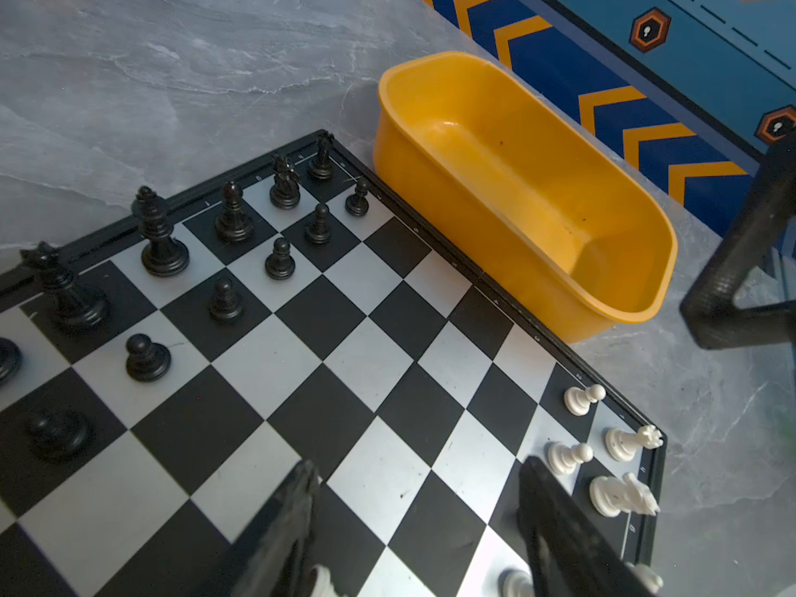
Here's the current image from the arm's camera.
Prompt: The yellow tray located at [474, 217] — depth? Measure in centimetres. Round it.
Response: Around 24 cm.

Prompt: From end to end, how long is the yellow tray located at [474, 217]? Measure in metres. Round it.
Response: My estimate is 0.24 m.

